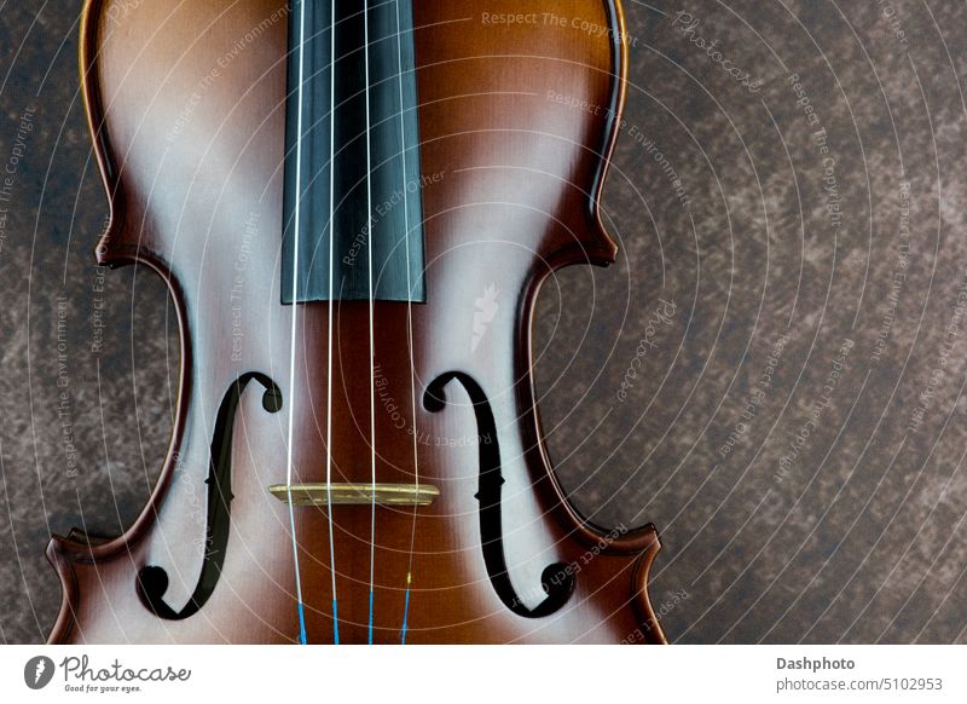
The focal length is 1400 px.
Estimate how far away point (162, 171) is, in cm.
40.5
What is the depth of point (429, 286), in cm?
39.3
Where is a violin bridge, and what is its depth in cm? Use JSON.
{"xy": [355, 494], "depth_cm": 37.4}
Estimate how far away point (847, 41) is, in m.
0.500
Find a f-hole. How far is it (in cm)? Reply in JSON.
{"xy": [215, 507], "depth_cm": 38.4}
